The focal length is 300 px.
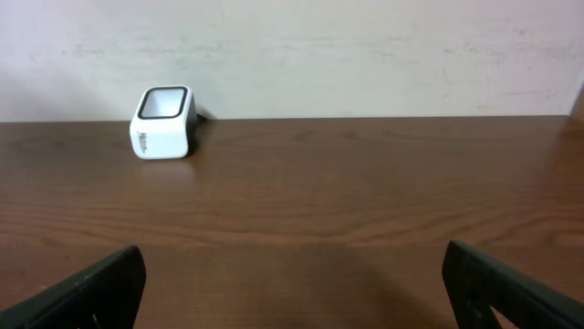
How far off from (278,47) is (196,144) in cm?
23.0

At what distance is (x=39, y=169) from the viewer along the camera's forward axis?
0.47 meters

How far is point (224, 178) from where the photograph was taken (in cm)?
42.9

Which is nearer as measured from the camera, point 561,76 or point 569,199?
point 569,199

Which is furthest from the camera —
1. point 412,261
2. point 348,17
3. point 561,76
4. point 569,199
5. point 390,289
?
point 561,76

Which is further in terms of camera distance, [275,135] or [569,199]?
[275,135]

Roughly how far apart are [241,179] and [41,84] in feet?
1.62

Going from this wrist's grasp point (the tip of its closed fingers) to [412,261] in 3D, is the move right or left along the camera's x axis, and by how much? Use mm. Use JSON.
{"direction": "right", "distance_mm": 123}

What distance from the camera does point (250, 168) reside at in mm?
451

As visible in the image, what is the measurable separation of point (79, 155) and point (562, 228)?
68.9 centimetres

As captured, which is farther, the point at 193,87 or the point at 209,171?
the point at 193,87

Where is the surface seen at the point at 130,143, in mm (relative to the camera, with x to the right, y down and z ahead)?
(-288, -35, 533)

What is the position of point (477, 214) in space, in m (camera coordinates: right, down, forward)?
(0.223, 0.060, 0.348)

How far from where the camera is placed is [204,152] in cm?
49.8

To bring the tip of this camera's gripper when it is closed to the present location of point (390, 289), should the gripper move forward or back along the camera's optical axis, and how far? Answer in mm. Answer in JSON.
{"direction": "forward", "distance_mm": 172}

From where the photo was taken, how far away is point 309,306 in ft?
0.84

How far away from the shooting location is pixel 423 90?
57.3 cm

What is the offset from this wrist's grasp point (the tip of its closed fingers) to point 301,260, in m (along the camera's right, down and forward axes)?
(0.013, 0.062, 0.203)

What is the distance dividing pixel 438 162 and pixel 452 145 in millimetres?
67

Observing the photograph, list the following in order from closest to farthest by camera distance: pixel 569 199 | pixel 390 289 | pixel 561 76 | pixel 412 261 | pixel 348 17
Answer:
pixel 390 289, pixel 412 261, pixel 569 199, pixel 348 17, pixel 561 76

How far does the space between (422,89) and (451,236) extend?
346 mm

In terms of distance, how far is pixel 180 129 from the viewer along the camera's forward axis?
455mm

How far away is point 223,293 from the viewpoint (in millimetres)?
268

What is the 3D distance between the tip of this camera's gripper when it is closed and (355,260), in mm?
220

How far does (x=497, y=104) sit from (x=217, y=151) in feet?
1.81

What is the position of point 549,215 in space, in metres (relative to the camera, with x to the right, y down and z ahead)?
(0.305, 0.061, 0.343)

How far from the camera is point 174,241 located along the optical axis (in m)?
0.33
